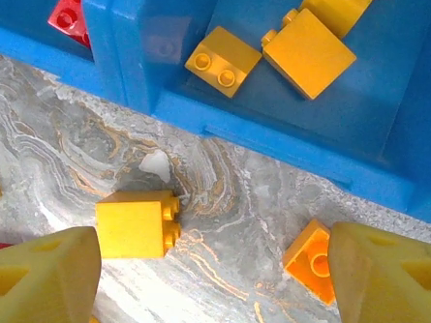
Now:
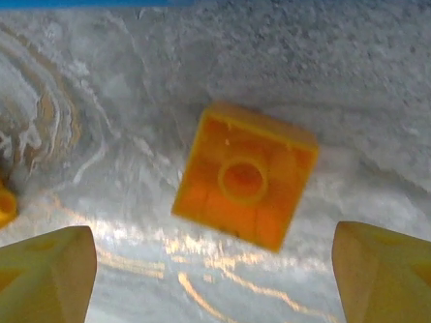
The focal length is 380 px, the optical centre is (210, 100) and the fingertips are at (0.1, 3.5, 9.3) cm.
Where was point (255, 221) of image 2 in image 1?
[321, 287]
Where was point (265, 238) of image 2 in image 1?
[324, 297]
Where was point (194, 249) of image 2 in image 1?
[270, 290]
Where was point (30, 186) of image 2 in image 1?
[189, 224]
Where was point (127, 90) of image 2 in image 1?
[267, 194]
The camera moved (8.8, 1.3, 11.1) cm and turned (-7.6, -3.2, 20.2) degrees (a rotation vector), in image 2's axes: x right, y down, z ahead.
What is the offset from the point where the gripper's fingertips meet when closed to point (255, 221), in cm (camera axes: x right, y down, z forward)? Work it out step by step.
Match in image 1: (321, 287)
Lens distortion: small
Corrected for the turn = (321, 287) rotated by (7.6, 3.2, -20.2) degrees = (386, 181)
Disparity in x = 386 - 255 = 131 px
Pixels from centre = 386 - 210 = 176 px
Depth = (focal length * move right - pixels from centre * move ahead) / disparity = (380 * 8.8 - 176 * 11.1) / 131 = (3344 - 1953.6) / 131 = 1390.4 / 131 = 10.6 cm
Right of the camera = (x - centre x) * depth / focal length = (255 - 210) * 10.6 / 380 = 1.3 cm
Down from the camera = (y - centre y) * depth / focal length = (221 - 100) * 10.6 / 380 = 3.4 cm
Offset = (right, down, depth) - fingertips = (1.3, 3.4, 10.6) - (0.1, 3.5, 9.3) = (1.2, -0.1, 1.3) cm
If I closed now, would that point be between the fingertips? maybe
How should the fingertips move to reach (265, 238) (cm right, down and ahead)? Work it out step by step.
Match in image 1: (324, 297)
Lens distortion: small
Corrected for the turn = (324, 297) rotated by (7.6, 3.2, -20.2) degrees = (392, 189)
Disparity in x = 392 - 265 = 127 px
Pixels from centre = 392 - 210 = 182 px
Depth = (focal length * move right - pixels from centre * move ahead) / disparity = (380 * 8.8 - 182 * 11.1) / 127 = (3344 - 2020.2) / 127 = 1323.8 / 127 = 10.4 cm
Right of the camera = (x - centre x) * depth / focal length = (265 - 210) * 10.4 / 380 = 1.5 cm
Down from the camera = (y - centre y) * depth / focal length = (238 - 100) * 10.4 / 380 = 3.8 cm
Offset = (right, down, depth) - fingertips = (1.5, 3.8, 10.4) - (0.1, 3.5, 9.3) = (1.4, 0.3, 1.1) cm
If I closed now, would that point be between the fingertips? maybe
